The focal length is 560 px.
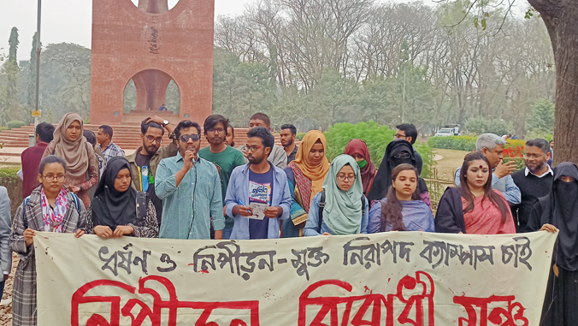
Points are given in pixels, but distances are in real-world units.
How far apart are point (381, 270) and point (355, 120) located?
34.0m

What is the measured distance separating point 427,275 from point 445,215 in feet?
1.45

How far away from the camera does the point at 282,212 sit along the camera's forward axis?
155 inches

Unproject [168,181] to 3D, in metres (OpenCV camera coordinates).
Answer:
(-0.83, 0.13, 3.78)

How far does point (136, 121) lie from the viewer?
23315 millimetres

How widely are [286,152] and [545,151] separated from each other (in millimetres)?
2277

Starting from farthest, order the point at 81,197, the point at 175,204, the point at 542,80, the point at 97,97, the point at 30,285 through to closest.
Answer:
1. the point at 542,80
2. the point at 97,97
3. the point at 81,197
4. the point at 175,204
5. the point at 30,285

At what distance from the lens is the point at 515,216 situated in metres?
4.40

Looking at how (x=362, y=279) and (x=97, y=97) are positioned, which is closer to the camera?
(x=362, y=279)

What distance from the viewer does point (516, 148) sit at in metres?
14.1

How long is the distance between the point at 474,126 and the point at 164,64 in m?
24.4

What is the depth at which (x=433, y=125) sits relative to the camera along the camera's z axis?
49156 millimetres

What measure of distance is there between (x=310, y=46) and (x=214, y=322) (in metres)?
37.5

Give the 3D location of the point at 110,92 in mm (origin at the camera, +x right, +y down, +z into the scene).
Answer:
(-7337, -2888, 22533)

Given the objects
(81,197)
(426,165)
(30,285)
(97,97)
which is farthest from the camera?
(97,97)

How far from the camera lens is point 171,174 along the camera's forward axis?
394cm

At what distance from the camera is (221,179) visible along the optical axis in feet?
14.7

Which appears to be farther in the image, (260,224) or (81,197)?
(81,197)

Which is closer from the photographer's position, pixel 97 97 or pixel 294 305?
pixel 294 305

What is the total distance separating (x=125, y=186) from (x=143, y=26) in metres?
20.6

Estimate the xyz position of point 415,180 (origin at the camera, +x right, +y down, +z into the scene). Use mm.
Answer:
(835, 117, 3782)

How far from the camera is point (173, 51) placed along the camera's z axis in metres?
23.0

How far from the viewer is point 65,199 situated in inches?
134
